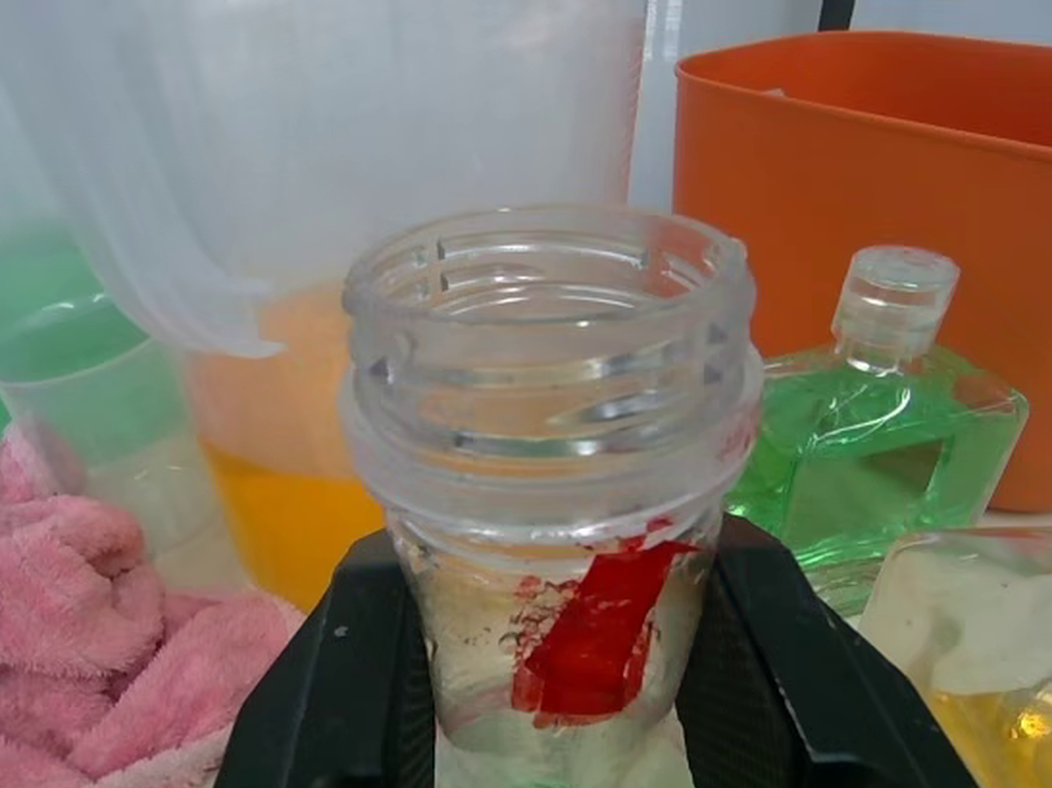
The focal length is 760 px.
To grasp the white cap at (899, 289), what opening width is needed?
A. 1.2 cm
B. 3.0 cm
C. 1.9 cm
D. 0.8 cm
B. 3.0 cm
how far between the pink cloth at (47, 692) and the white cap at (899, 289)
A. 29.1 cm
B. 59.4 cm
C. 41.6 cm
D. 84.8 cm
A. 29.1 cm
